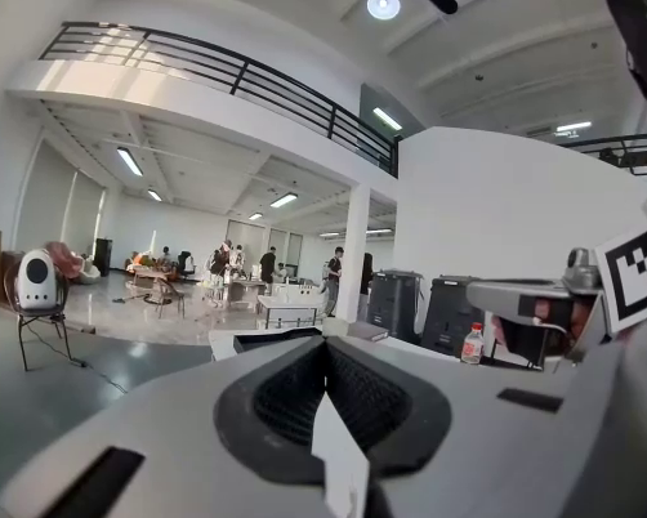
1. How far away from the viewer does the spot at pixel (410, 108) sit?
3.71 m.
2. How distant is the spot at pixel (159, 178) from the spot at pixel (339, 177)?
4.14 m.
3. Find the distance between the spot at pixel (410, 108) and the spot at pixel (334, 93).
2.27 m.
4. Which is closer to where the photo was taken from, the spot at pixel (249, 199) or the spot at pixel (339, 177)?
The spot at pixel (339, 177).
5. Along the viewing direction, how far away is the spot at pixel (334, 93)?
2.74 m.
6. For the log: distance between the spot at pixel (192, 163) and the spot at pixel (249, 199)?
1.94 m.
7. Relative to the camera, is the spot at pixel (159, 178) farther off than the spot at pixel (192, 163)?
Yep.
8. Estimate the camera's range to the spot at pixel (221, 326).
3.05 m.
